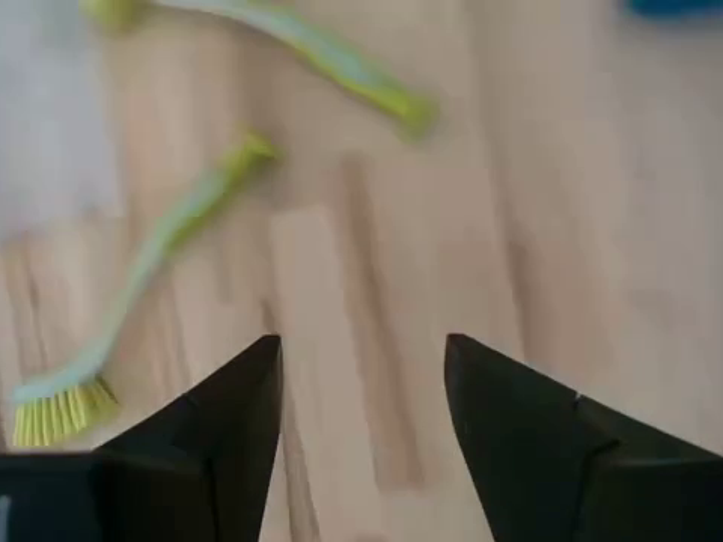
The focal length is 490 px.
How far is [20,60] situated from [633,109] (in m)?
0.39

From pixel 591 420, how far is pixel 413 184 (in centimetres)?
22.2

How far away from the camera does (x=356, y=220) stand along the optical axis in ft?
0.94

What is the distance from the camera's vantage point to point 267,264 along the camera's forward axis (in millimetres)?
297

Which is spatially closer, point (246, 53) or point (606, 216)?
point (606, 216)

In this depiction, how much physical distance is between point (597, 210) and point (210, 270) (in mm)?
224

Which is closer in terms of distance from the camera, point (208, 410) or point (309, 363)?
point (208, 410)

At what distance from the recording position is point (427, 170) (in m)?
0.28

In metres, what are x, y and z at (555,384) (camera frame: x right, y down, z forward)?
(0.031, 0.018, 0.081)

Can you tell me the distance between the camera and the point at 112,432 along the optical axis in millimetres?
321

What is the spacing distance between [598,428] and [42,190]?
1.215ft

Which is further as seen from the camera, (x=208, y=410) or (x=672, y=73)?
(x=672, y=73)

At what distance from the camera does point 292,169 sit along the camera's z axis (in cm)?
29.1

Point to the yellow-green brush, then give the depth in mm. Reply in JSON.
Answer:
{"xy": [131, 294], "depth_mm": 302}

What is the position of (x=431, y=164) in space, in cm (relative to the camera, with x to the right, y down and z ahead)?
(3.8, -5.9, 27.7)

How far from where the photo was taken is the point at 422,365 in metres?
0.28

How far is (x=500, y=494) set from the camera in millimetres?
82

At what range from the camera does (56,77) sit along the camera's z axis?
1.043ft
